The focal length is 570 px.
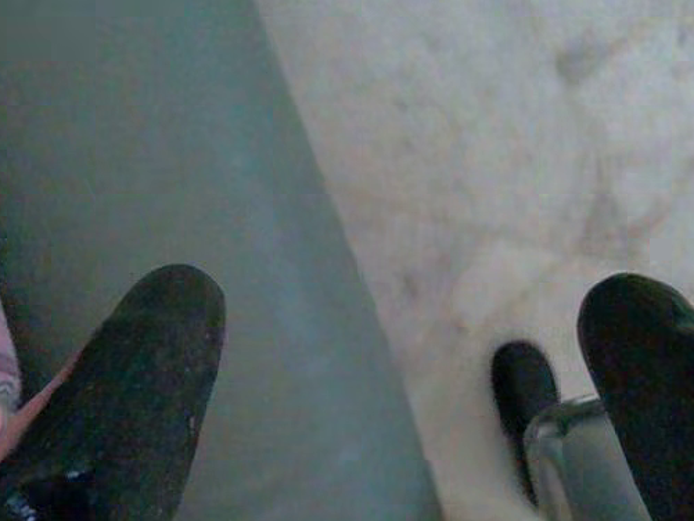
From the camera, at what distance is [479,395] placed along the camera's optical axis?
660 mm

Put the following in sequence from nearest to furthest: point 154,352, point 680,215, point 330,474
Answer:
point 154,352 < point 330,474 < point 680,215

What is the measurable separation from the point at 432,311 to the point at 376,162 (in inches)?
7.50

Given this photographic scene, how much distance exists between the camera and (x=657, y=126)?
62.4cm

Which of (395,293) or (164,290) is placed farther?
(395,293)

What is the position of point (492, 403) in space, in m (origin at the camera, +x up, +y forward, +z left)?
(-0.169, 0.659, -0.171)

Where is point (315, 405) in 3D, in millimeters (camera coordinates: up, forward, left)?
(-63, 246, 14)

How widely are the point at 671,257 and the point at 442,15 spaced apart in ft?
1.26

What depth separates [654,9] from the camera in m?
0.62

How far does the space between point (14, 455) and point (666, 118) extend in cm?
71.2

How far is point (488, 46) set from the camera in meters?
0.66

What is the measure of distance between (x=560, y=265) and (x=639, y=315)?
595 mm

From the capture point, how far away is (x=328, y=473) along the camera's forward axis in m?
0.24

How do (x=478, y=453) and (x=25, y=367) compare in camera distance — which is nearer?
(x=25, y=367)

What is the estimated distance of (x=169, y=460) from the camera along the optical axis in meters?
0.08

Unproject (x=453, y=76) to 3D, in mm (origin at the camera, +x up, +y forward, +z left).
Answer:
(218, 663, -126)

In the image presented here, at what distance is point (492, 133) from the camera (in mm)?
656

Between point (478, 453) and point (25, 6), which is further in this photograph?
point (478, 453)

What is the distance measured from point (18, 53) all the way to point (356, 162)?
1.491 ft

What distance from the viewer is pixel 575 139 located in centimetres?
63.9

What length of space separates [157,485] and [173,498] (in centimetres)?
1.1

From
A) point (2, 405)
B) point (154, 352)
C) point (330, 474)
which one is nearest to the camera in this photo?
point (154, 352)

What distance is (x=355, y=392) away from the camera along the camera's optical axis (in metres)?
0.26
